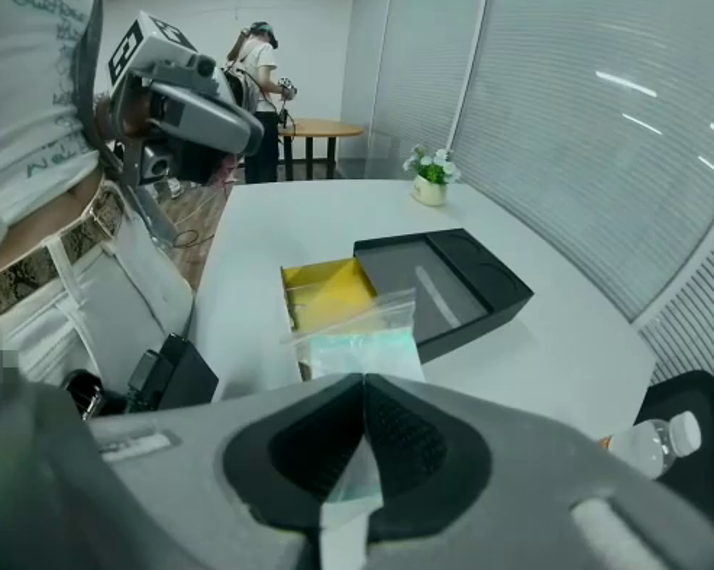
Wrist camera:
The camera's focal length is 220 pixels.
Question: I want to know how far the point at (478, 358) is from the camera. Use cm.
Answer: Somewhere near 31.1cm.

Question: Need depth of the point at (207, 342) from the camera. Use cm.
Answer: It's about 28.2cm away.

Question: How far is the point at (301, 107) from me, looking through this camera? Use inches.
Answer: It's roughly 88.7in from the lens.

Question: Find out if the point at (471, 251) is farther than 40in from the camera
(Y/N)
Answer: N

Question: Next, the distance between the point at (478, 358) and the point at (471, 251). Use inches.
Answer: Estimated: 7.8in.

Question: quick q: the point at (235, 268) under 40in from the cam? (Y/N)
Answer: Y

